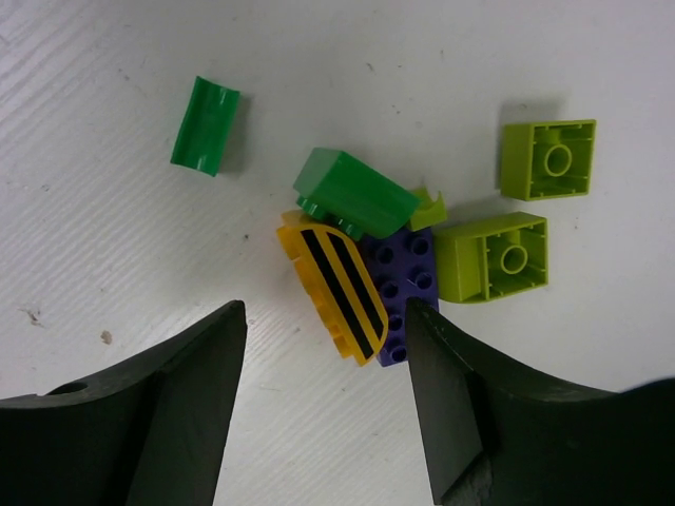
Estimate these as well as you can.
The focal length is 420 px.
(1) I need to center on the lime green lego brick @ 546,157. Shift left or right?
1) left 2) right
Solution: 2
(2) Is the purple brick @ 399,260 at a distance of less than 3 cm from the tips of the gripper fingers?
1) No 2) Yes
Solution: 1
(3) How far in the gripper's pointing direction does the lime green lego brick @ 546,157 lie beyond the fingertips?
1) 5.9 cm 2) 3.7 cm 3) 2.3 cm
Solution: 1
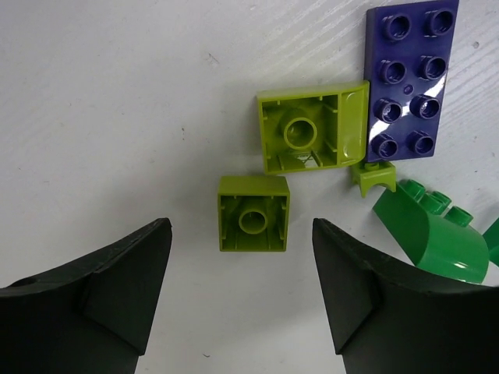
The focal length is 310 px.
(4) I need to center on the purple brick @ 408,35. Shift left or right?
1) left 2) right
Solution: 2
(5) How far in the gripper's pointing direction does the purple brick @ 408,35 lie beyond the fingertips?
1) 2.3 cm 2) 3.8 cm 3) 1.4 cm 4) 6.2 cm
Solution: 2
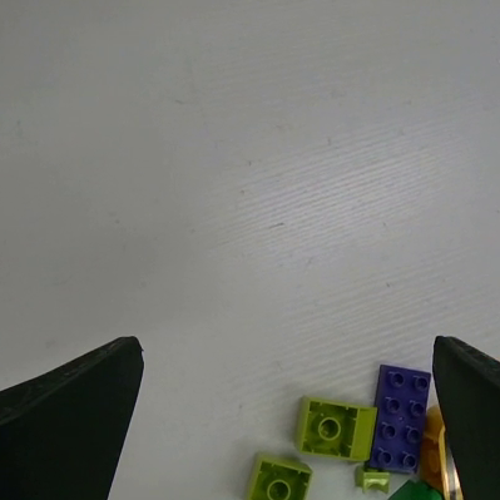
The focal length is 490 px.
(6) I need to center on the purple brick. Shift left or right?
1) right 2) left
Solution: 1
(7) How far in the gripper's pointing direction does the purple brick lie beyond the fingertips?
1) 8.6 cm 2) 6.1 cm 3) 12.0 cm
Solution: 2
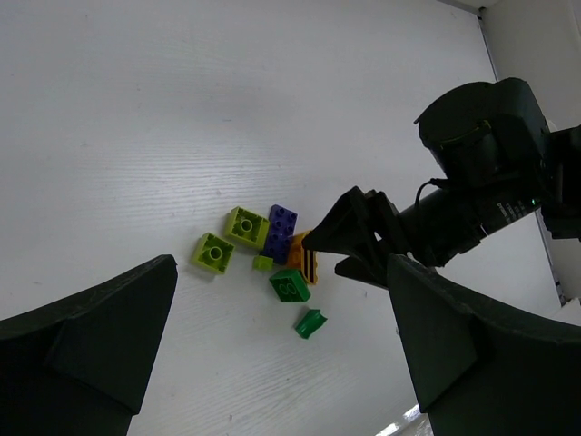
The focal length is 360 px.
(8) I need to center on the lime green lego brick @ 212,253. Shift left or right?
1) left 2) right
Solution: 1
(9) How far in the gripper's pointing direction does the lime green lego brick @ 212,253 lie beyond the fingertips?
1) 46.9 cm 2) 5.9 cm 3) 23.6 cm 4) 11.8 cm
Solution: 4
